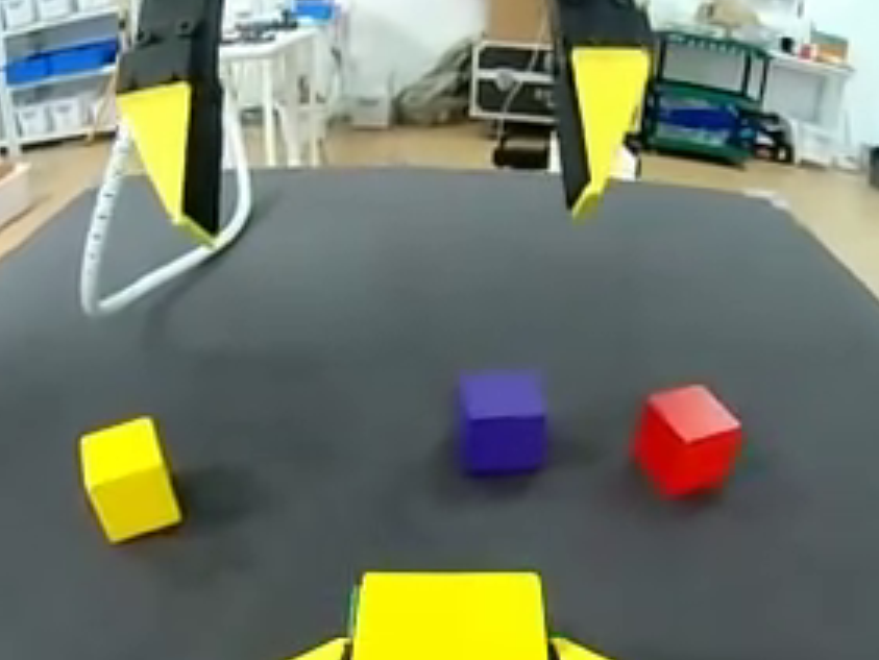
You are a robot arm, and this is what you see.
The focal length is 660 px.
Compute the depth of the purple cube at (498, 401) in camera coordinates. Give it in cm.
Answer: 25.3 cm
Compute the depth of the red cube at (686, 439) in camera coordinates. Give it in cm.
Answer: 24.1 cm
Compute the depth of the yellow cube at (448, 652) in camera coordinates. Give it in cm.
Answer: 10.4 cm
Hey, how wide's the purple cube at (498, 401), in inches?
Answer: 1.3 in
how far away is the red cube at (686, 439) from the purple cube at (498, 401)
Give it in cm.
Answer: 7.3 cm
